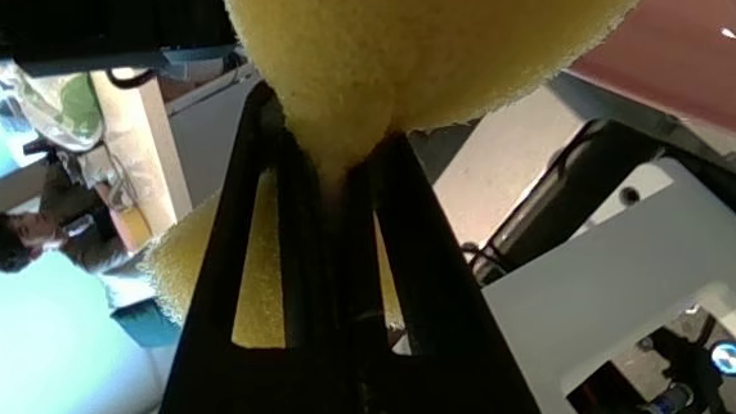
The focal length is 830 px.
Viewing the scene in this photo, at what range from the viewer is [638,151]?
1.580 feet

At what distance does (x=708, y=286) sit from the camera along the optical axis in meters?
0.415

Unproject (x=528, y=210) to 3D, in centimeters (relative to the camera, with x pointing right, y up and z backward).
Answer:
(9.2, 0.0, -51.7)

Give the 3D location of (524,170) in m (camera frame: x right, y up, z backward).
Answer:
(0.091, 0.024, -0.522)

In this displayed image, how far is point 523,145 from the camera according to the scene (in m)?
0.519

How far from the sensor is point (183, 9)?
46.1 centimetres

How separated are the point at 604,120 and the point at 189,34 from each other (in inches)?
9.44

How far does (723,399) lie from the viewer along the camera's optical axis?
19.28 inches

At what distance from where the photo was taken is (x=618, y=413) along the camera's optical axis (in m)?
0.508

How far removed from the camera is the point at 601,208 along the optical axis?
490 millimetres

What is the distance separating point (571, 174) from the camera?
49.6 centimetres

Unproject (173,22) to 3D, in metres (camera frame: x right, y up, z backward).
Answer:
(-0.113, 0.107, -0.460)

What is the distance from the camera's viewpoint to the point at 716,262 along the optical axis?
1.395 feet
